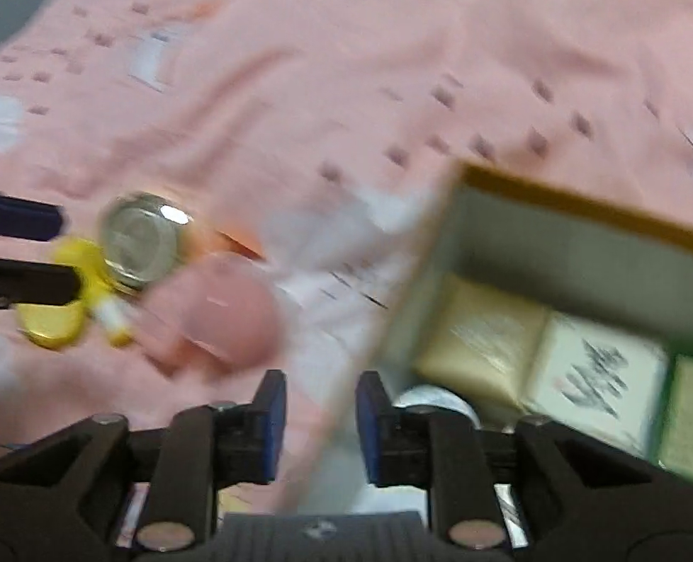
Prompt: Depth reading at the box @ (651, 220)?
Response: Somewhere near 201 millimetres.

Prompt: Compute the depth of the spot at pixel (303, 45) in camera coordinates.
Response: About 433 millimetres.

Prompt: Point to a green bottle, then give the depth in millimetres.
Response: I don't see the green bottle anywhere in the frame.

